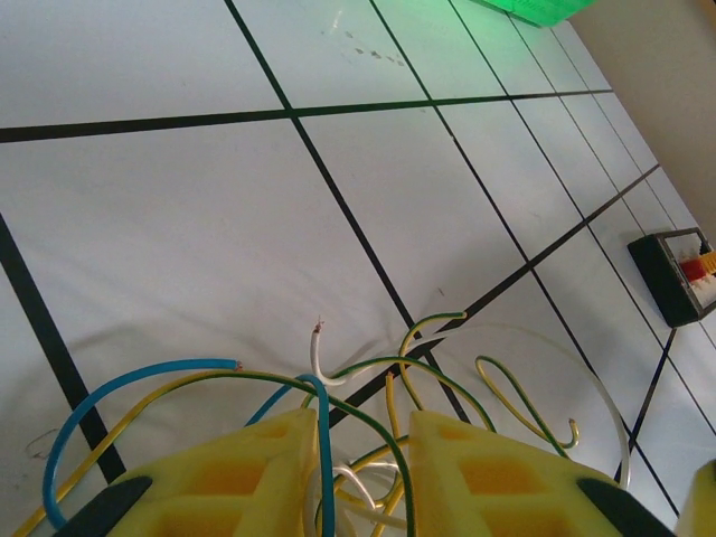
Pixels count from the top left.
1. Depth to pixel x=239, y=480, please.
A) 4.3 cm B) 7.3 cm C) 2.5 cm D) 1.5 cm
B)
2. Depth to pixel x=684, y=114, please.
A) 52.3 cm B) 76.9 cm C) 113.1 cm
A)
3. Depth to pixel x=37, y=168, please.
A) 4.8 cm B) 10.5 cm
B)
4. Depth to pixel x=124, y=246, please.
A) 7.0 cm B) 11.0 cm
B)
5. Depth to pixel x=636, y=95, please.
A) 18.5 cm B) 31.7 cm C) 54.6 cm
C)
